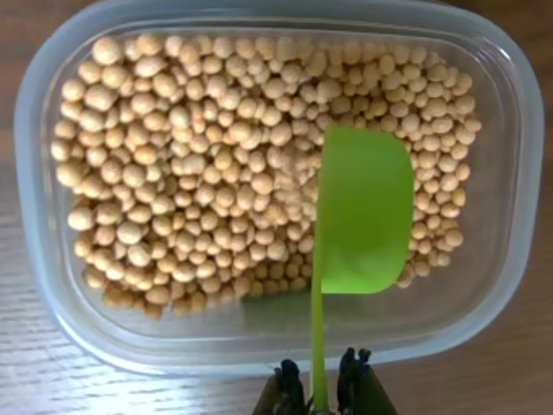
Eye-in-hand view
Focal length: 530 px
Find the distance between pixel (8,376) and the camera.
=> ~238 mm
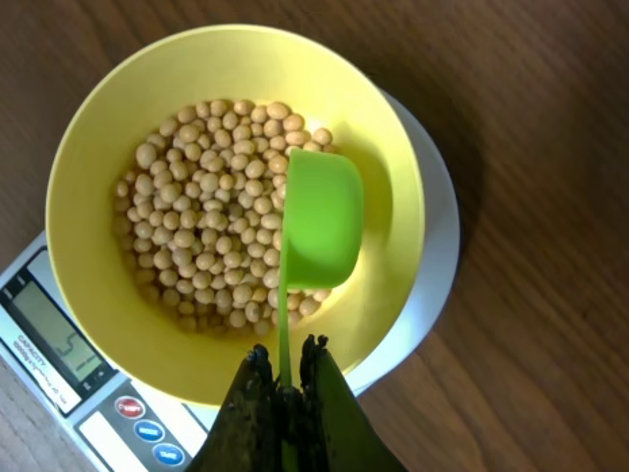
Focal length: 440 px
Find the distance between pixel (589,269) and the camera.
=> ~221 mm
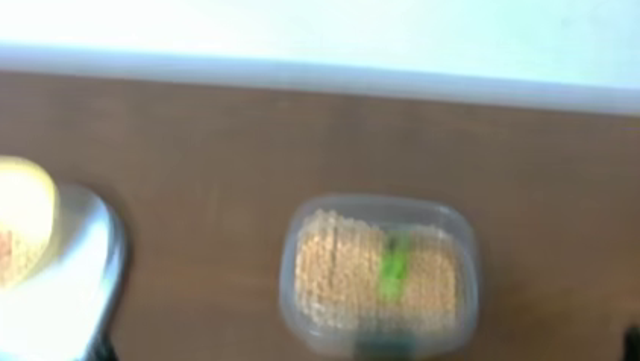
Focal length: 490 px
Find the distance between pixel (580,354) and the camera.
=> ~419 mm
